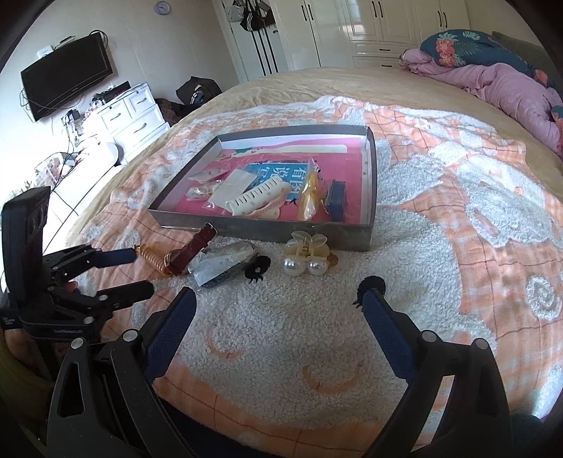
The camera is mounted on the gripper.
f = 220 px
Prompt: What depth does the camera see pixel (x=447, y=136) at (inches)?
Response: Roughly 11.5 inches.

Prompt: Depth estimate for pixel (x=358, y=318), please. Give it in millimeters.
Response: Roughly 156 millimeters.

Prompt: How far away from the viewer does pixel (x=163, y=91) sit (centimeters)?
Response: Roughly 161.3 centimeters.

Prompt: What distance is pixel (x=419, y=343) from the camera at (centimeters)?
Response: Roughly 6.0 centimeters.

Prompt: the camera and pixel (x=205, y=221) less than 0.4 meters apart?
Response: Yes.

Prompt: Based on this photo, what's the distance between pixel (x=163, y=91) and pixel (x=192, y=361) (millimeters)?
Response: Roughly 2393 millimeters.

